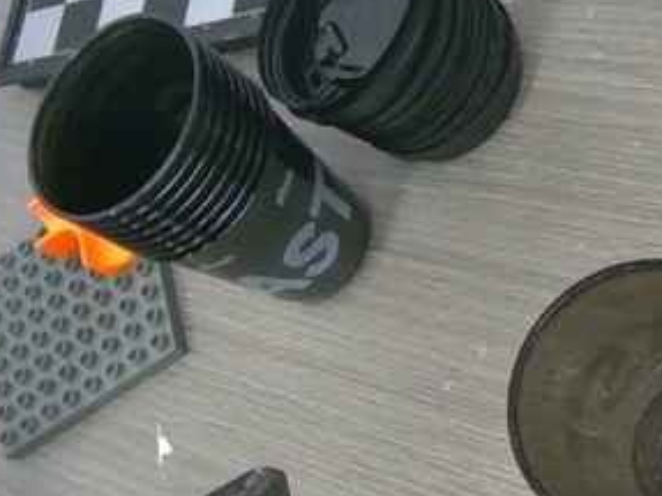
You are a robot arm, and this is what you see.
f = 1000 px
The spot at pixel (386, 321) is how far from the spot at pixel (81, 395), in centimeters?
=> about 19 centimeters
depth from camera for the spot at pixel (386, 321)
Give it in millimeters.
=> about 480 millimeters
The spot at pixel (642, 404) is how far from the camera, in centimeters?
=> about 35 centimeters
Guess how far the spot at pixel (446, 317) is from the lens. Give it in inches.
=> about 18 inches
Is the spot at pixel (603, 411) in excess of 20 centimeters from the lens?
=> yes
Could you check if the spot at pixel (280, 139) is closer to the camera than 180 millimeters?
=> no
